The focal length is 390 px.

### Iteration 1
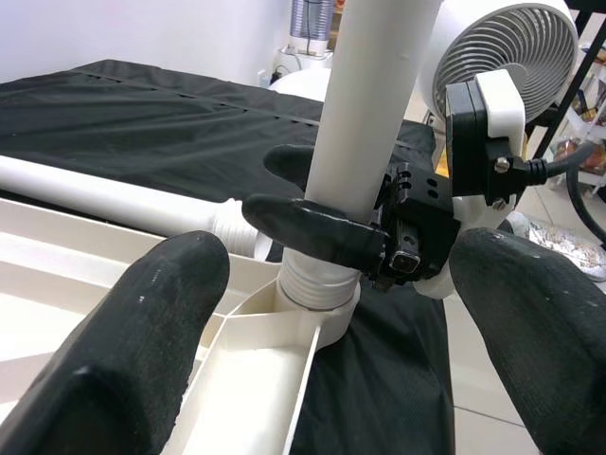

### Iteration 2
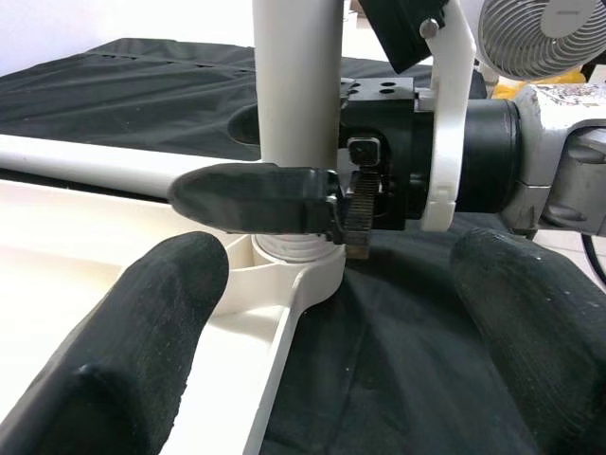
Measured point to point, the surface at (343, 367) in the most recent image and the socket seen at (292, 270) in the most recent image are 56 millimetres apart.
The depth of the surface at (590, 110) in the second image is 130 millimetres.
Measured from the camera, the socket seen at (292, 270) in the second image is 193 millimetres away.
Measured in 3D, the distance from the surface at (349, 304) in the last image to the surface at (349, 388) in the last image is 52 millimetres.
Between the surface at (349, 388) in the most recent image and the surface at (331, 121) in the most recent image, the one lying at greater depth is the surface at (349, 388) in the most recent image.
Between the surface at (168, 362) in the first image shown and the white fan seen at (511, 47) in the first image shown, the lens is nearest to the surface at (168, 362) in the first image shown.
